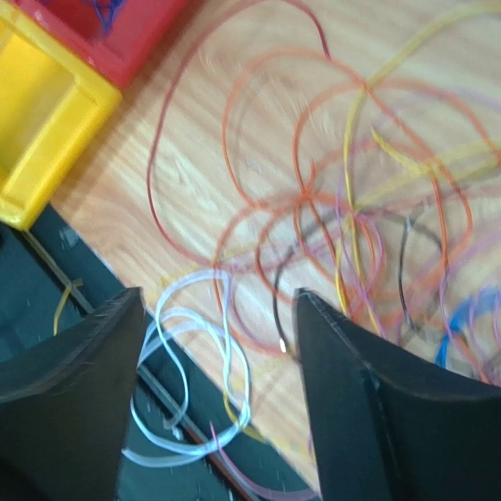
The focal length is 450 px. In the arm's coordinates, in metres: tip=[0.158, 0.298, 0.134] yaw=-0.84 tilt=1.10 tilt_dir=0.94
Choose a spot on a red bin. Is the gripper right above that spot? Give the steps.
Red bin: pixel (113, 49)
Where the gripper would land: (302, 312)
Offset right in the image ≈ -0.105 m
Offset up in the image ≈ 0.167 m
Image right, in the arm's axes = (cos(yaw), sin(yaw)) = (cos(-0.84), sin(-0.84)) = (0.667, -0.745)
Image up, in the arm's axes = (-sin(yaw), cos(yaw)) = (0.745, 0.667)
Move = offset right × image right + offset up × image up = -0.105 × (0.667, -0.745) + 0.167 × (0.745, 0.667) = (0.054, 0.190) m
Goal = tip + move = (0.158, 0.298) + (0.054, 0.190) = (0.212, 0.488) m
Length of the move = √(0.054² + 0.190²) = 0.198 m
Lined up (within 0.02 m)? 0.198 ≥ 0.02, so no
